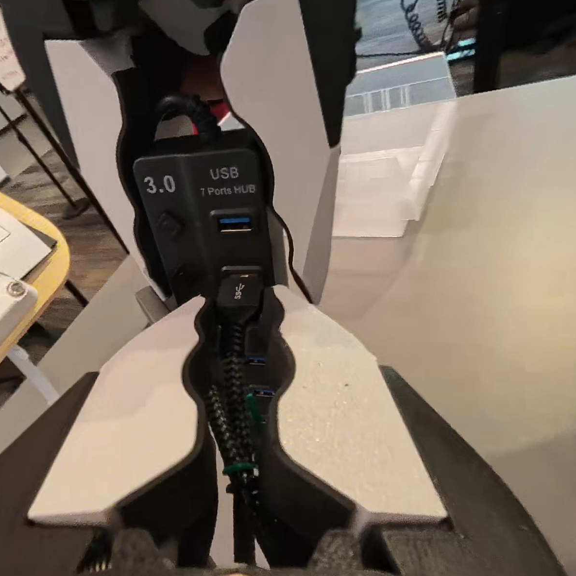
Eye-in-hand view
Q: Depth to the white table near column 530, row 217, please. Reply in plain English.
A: The white table near column 530, row 217 sits about 0.418 m away.
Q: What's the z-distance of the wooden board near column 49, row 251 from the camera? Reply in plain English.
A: I'd estimate 0.291 m.
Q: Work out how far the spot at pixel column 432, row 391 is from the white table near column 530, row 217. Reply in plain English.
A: Somewhere around 0.216 m.
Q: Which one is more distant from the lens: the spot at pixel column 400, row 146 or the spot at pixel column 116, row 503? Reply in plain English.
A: My answer is the spot at pixel column 400, row 146.
